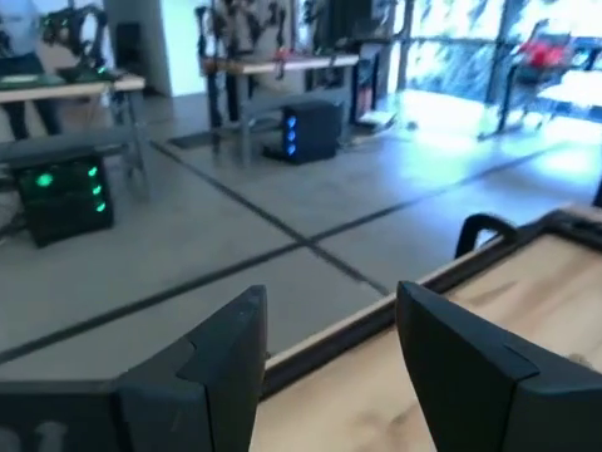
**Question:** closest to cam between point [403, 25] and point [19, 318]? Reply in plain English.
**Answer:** I'd say point [19, 318].

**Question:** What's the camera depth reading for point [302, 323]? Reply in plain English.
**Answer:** Approximately 1.79 meters.

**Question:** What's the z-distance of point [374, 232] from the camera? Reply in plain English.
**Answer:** Around 2.53 meters.

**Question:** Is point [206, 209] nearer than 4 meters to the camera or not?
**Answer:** Yes

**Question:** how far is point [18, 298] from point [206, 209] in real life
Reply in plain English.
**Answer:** Close to 1.23 meters.

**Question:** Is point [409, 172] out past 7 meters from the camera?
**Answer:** No

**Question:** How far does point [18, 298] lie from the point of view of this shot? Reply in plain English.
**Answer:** I'd estimate 1.89 meters.

